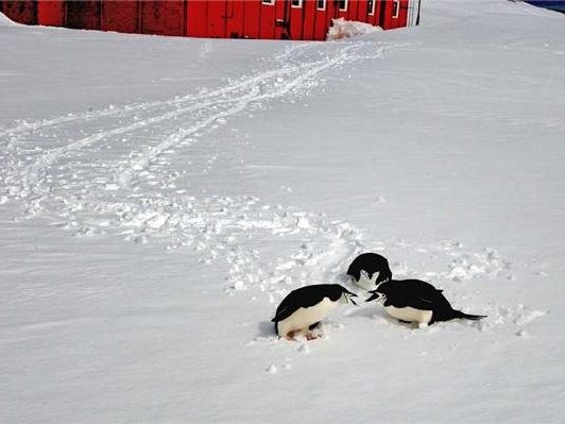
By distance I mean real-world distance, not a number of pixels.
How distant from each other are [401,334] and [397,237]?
1.52 meters

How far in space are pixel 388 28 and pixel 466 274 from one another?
27190 mm

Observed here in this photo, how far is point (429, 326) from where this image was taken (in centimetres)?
286

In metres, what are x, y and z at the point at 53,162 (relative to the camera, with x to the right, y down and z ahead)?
(-2.51, -0.55, 6.45)

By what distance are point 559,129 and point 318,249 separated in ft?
18.9

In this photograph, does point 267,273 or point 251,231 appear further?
point 251,231

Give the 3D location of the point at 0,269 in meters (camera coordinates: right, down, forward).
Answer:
(-1.77, 0.36, 3.69)

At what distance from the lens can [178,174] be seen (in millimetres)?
5994

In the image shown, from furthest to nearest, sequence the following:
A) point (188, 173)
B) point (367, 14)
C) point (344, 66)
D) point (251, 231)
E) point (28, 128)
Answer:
1. point (367, 14)
2. point (344, 66)
3. point (28, 128)
4. point (188, 173)
5. point (251, 231)

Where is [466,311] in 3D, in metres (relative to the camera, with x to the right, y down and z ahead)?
(0.95, 0.52, 3.04)

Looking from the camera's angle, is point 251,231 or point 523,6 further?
point 523,6

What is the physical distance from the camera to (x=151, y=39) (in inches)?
684

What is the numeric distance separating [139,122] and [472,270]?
617cm

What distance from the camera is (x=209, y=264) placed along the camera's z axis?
382 cm

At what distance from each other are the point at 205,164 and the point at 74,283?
3.06 m

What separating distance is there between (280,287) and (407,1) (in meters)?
30.3

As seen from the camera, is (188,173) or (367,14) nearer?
(188,173)

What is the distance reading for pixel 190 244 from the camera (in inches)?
163

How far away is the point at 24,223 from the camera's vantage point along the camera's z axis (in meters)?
4.57

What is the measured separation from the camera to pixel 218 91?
436 inches

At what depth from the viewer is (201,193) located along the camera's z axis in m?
5.36

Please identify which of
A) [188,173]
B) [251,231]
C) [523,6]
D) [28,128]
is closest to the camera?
[251,231]

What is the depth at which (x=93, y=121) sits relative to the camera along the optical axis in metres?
8.61
